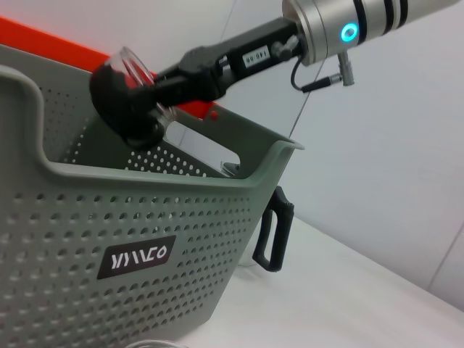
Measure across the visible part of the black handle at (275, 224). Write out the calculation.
True size ≈ 10.3 cm
Edges: (265, 269), (283, 191)
Apparent size = √((283 - 265)² + (269 - 191)²) = 80 px
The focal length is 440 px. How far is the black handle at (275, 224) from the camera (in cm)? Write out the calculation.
Distance from the camera = focal length · true size / apparent size = 440 · 10.3 / 80 = 56.6 cm
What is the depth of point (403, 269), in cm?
88.4
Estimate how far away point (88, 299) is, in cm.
25.5
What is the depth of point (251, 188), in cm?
35.1
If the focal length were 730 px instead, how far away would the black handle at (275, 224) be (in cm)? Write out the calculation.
Distance from the camera = focal length · true size / apparent size = 730 · 10.3 / 80 = 94.0 cm
